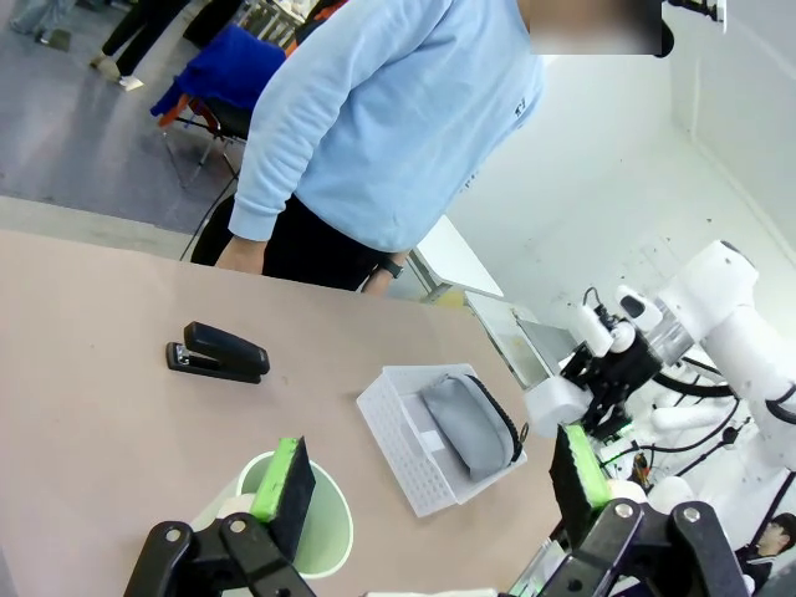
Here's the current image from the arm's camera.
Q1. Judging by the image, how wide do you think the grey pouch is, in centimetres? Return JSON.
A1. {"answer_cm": 10.8}

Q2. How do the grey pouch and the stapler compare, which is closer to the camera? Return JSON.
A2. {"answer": "stapler"}

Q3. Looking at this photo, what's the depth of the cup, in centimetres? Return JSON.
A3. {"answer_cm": 29.2}

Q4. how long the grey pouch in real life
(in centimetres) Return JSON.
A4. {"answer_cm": 18.4}

